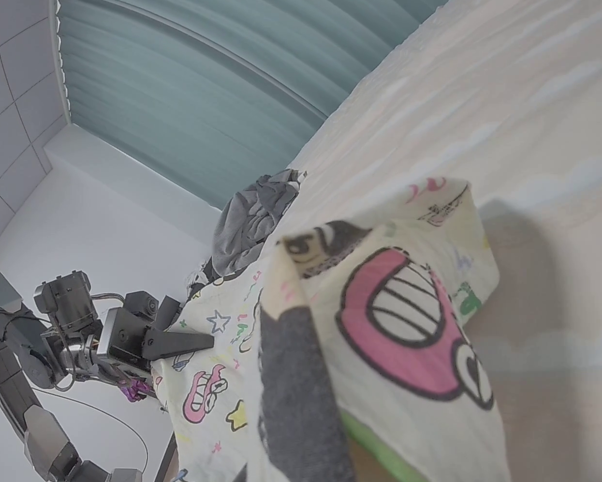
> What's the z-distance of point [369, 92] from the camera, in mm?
684
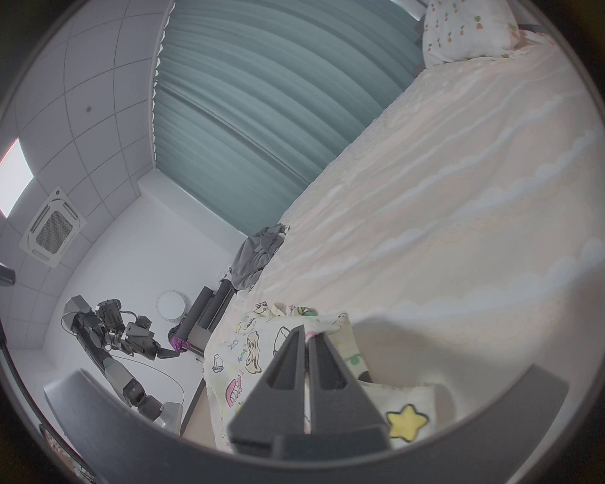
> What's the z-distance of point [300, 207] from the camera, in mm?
958
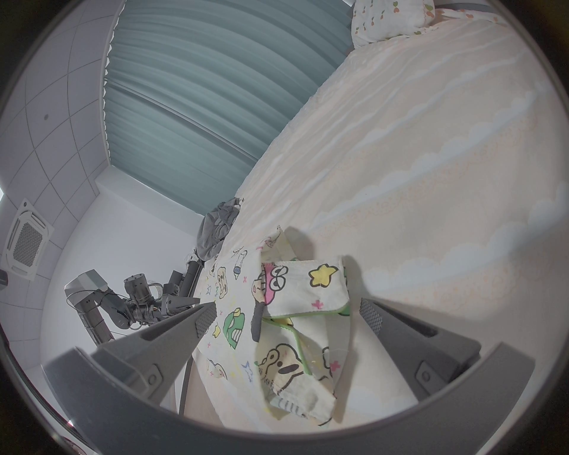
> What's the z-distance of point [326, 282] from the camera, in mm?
98
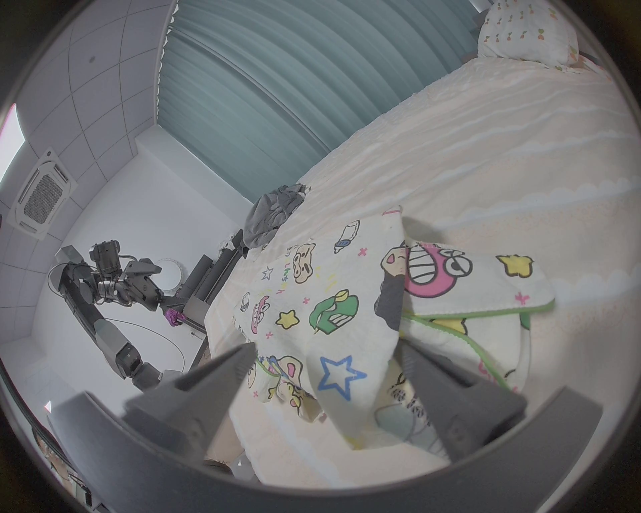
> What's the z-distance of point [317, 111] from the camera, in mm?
1205
